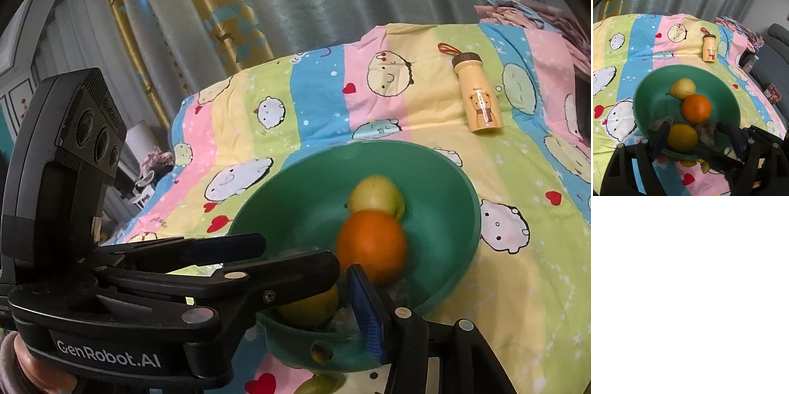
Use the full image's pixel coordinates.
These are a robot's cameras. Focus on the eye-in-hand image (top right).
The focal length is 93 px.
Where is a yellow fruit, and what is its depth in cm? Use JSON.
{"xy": [682, 137], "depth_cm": 14.0}
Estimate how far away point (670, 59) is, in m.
0.352
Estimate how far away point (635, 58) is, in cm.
30.2
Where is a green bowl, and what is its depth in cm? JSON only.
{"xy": [650, 93], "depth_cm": 18.8}
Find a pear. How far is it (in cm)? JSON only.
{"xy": [683, 87], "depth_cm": 21.3}
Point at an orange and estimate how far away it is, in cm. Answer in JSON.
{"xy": [696, 110], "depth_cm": 17.4}
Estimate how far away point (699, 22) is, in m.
0.359
